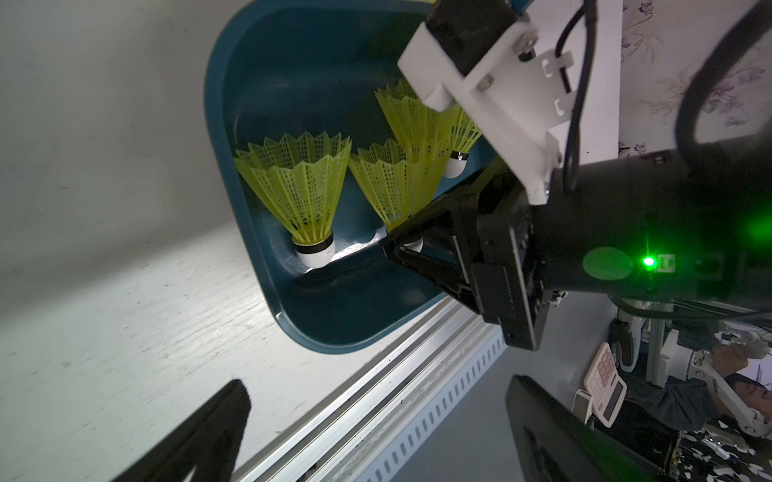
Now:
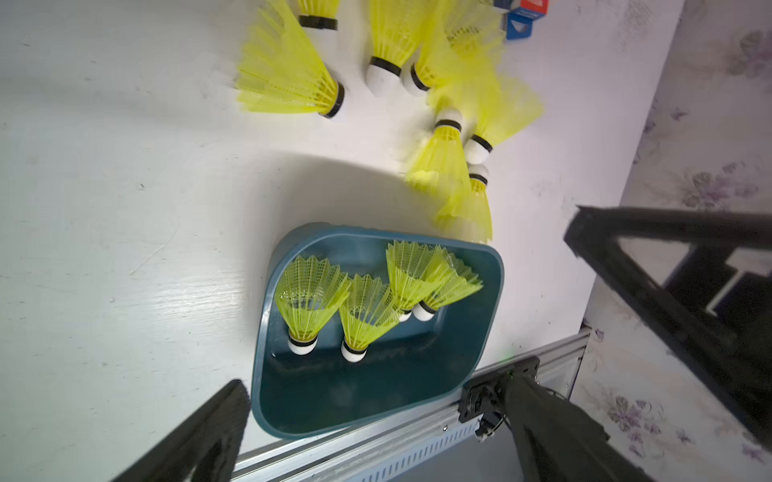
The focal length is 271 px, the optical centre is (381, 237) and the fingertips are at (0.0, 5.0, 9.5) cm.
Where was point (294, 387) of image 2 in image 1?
[333, 301]
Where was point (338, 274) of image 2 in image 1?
[329, 141]
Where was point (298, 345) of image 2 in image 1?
[312, 252]
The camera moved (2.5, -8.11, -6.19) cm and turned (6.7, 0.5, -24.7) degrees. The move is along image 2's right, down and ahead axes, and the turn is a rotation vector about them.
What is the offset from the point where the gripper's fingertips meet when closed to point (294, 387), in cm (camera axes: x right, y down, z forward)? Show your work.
Same point in image 1: (333, 301)
Lens distortion: small, but non-square pixels can throw off triangulation
Depth ≈ 24.6 cm
Right of the camera ≈ -7.9 cm
Down from the camera ≈ 12.7 cm
From the fingertips = (right, down, depth) - fingertips = (-7.9, 12.7, 24.6) - (0.0, 5.0, 9.5) = (-7.9, 7.7, 15.1) cm
If I closed now, would that point be between the fingertips? no
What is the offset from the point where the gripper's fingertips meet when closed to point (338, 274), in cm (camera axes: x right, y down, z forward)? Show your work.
Same point in image 1: (329, 141)
Lens distortion: small
Without the rotation = (329, 141) rotated by (-6.7, -0.5, 24.7) degrees = (365, 162)
Shift in y = 162 - 274 = -112 px
Pixels from centre = 162 - 237 = -75 px
Depth = (focal length * move down - pixels from centre * move ahead) / shift = (271 * (-8.11) - (-75) * (-6.19)) / (-112) = (-2197.81 - 464.25) / (-112) = -2662.06 / (-112) = 23.8 cm
Right of the camera ≈ -3.8 cm
Down from the camera ≈ 3.1 cm
From the fingertips = (right, down, depth) - fingertips = (-3.8, 3.1, 23.8) - (0.0, 5.0, 9.5) = (-3.8, -1.9, 14.3) cm
If I closed now, would that point be between the fingertips? no
